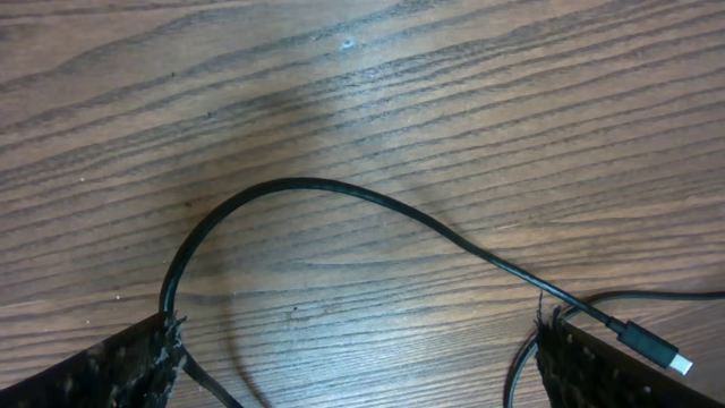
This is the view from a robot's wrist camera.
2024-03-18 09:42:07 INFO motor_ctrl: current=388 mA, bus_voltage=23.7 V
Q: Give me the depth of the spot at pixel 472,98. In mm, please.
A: 181mm
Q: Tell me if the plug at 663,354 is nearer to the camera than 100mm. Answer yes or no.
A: no
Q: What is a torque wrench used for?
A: A torque wrench is used to tighten a bolt or nut to a set torque.
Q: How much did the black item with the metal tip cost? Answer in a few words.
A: Can't tell from the photo.
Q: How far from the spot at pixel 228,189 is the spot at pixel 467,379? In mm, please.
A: 175mm
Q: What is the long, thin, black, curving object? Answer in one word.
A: Cable
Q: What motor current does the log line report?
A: The log line reports a current of 388 mA.
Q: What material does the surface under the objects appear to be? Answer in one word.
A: Wood
